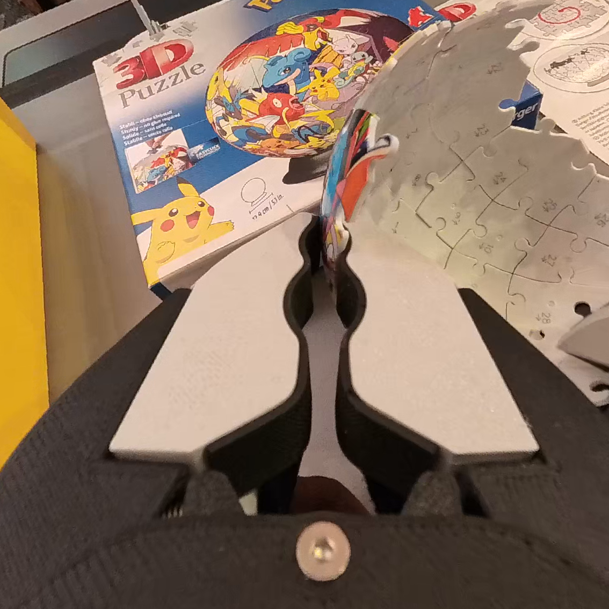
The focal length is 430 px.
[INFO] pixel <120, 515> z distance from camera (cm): 6.1
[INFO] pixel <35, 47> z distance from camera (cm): 42.3
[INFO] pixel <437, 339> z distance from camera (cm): 8.2
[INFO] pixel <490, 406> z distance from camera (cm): 7.0
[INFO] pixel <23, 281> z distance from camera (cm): 24.1
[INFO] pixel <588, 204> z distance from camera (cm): 15.6
